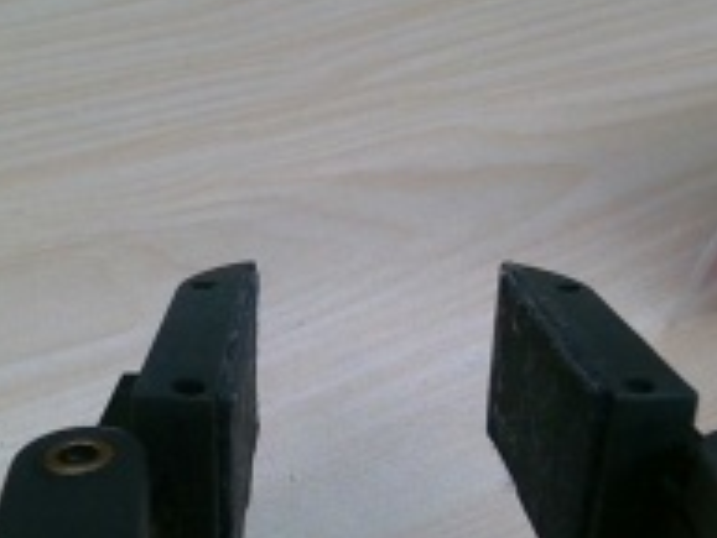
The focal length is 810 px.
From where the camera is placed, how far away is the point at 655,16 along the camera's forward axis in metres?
0.28

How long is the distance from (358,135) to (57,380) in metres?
0.10

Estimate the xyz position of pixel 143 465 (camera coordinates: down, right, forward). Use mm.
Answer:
(18, -20, 72)

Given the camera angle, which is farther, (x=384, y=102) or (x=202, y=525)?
(x=384, y=102)

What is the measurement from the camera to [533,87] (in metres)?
0.25

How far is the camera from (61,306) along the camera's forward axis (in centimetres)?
17.6

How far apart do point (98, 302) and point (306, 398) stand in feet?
0.17

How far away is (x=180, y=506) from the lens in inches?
3.15

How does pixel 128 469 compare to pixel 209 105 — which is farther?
pixel 209 105

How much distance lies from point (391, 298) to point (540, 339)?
95mm

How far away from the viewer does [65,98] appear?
0.724 feet

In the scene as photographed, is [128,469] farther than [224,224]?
No

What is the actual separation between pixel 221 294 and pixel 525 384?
0.04m

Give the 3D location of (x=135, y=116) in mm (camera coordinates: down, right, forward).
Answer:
(-41, -61, 219)

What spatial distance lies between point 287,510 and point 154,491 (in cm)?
7.7

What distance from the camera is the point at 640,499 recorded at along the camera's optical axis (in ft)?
0.26

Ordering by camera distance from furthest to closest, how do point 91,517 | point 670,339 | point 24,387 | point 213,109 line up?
1. point 213,109
2. point 670,339
3. point 24,387
4. point 91,517

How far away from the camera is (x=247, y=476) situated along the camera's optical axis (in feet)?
0.30

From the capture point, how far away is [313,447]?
161 mm

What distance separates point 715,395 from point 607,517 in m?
0.11

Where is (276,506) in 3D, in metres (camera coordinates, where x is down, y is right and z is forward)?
(0.046, -0.016, 0.152)

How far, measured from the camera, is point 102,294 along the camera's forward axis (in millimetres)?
180

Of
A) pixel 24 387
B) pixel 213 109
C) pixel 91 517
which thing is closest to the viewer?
pixel 91 517
